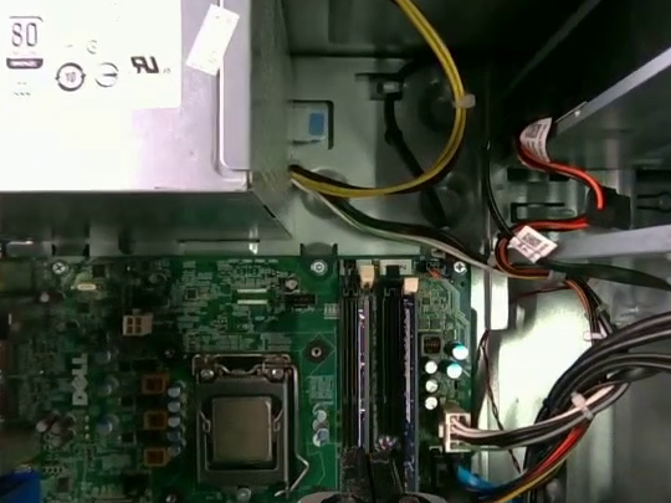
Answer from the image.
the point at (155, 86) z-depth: 114 millimeters
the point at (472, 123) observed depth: 271 millimeters
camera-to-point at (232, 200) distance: 127 millimeters
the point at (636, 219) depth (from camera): 265 millimeters
